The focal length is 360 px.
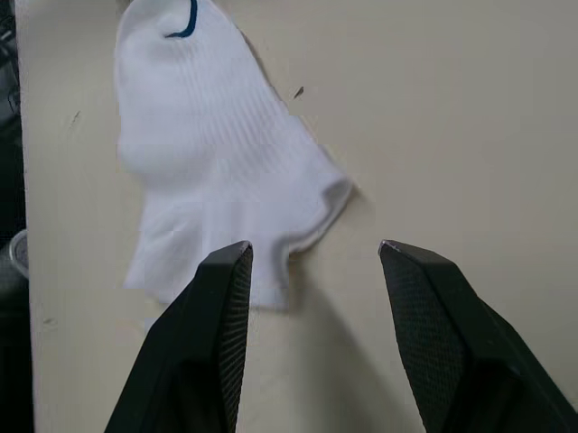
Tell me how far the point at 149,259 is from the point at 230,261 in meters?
0.087

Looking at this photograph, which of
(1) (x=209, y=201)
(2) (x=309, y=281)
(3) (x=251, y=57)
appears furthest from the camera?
(3) (x=251, y=57)

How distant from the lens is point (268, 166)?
148mm

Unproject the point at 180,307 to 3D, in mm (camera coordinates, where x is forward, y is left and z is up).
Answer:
(69, 21, -18)

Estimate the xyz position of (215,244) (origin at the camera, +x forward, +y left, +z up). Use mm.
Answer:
(138, 28, -12)

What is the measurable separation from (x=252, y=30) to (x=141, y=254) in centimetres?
13.9

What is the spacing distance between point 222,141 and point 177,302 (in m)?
0.106

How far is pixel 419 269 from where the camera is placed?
7.5 centimetres

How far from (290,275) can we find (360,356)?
0.116ft

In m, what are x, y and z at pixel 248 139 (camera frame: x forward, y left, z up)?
(0.159, 0.017, 0.033)

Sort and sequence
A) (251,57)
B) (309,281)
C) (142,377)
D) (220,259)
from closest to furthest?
(142,377) → (220,259) → (309,281) → (251,57)

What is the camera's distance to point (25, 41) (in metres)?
0.311

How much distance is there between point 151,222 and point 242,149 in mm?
53

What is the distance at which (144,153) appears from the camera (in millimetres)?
184

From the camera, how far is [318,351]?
0.112 meters

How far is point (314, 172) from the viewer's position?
0.458ft

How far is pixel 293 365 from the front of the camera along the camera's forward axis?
0.113 m

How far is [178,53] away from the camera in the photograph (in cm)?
21.2

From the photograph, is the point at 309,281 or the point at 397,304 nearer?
the point at 397,304

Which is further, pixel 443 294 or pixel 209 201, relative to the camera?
pixel 209 201

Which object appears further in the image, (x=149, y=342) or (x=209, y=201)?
(x=209, y=201)

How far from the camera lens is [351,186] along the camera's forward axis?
0.442 feet

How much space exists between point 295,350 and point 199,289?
57 mm
